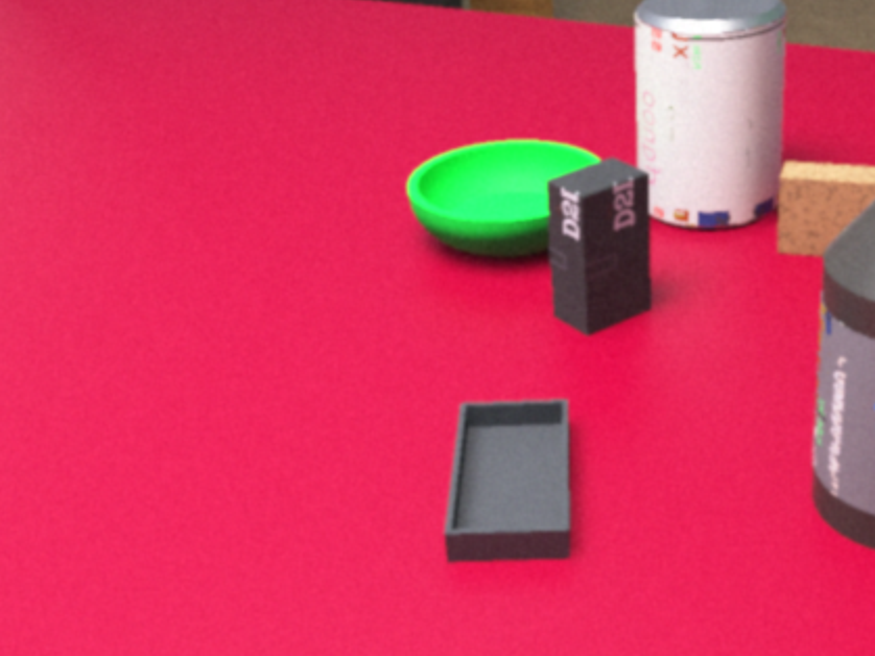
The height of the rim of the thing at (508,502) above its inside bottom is 1.0 cm.
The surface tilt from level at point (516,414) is 86 deg.
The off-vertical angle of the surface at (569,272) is 0 deg.
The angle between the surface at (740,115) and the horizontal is 90 deg.
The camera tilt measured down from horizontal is 29 deg.
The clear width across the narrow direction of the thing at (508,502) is 3.9 cm.
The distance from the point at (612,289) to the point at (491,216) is 12.5 cm.
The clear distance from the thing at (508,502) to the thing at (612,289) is 7.1 cm.
